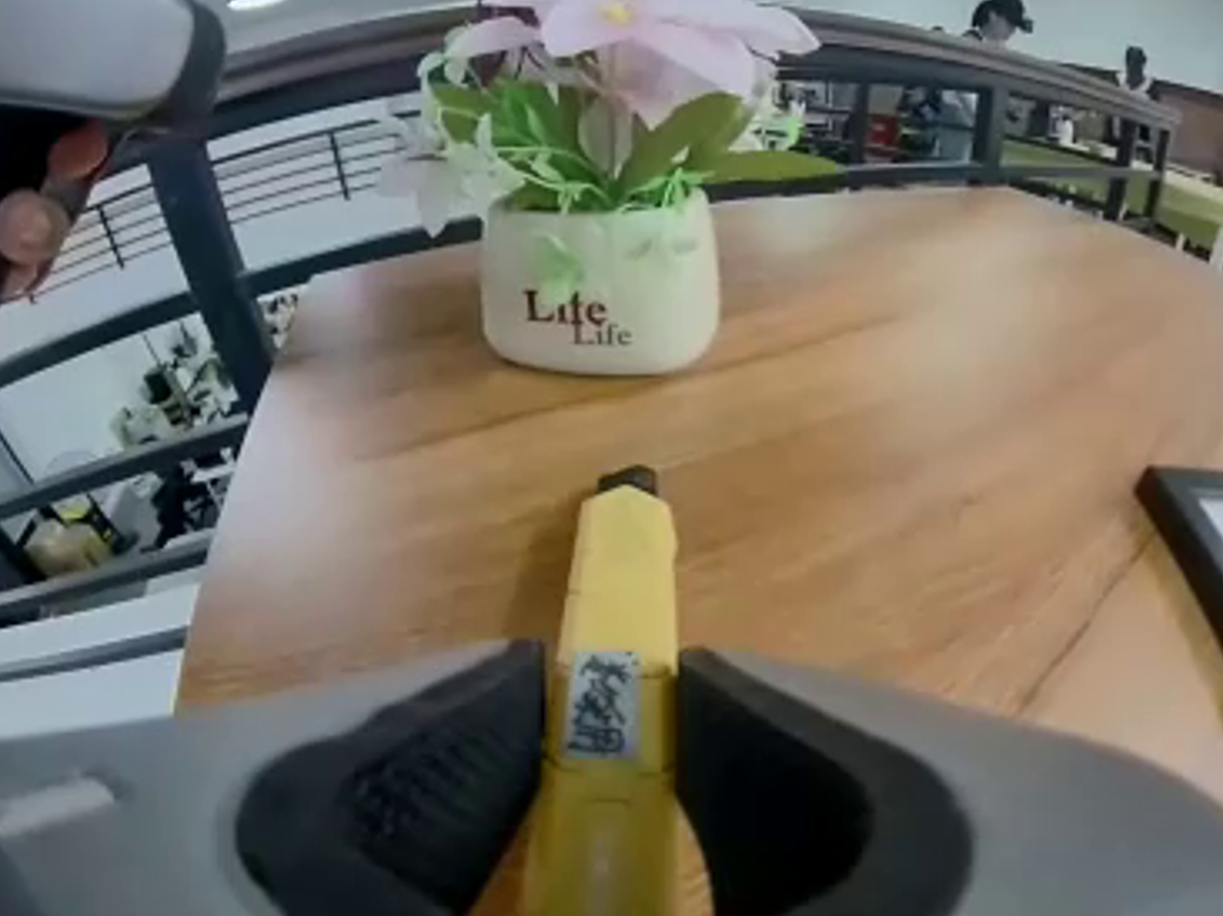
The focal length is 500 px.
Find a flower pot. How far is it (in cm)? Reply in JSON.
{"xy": [583, 295], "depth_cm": 22.8}
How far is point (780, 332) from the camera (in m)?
0.281
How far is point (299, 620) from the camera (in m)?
0.141
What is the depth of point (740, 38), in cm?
15.3
